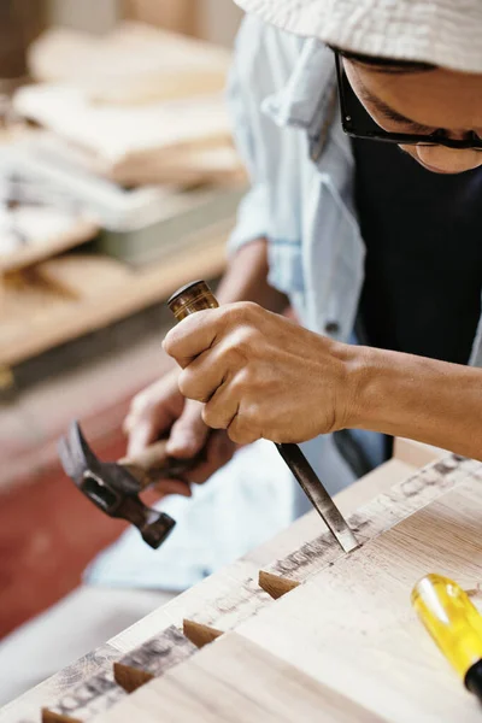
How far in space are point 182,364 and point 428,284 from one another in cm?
53

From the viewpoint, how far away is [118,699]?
2.29 feet

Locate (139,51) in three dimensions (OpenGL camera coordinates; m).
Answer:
(-0.29, 0.89, -2.60)

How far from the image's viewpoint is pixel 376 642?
2.37 ft

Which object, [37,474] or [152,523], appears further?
[37,474]

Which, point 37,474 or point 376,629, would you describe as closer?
point 376,629

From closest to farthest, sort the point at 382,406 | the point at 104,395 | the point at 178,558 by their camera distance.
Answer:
1. the point at 382,406
2. the point at 178,558
3. the point at 104,395

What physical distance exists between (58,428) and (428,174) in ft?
5.06

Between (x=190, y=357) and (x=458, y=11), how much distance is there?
43cm

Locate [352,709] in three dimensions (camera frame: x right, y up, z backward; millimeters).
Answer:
(83, -257, -668)

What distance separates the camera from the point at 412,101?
71 cm

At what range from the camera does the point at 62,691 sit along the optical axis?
0.81 meters

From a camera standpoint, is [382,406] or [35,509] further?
[35,509]

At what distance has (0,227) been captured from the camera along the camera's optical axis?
2061 millimetres

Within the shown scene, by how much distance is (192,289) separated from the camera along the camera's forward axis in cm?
93

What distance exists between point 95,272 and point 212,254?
32 cm

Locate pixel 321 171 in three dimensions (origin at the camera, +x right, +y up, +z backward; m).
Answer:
(0.11, 0.27, -1.29)

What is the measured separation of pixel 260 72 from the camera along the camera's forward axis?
4.58ft

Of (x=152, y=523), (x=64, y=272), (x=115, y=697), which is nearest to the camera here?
(x=115, y=697)

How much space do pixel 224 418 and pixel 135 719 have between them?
0.34 metres

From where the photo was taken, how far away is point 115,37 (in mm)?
2756

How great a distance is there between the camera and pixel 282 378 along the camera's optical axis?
2.93 ft

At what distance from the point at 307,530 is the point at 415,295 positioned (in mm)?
477
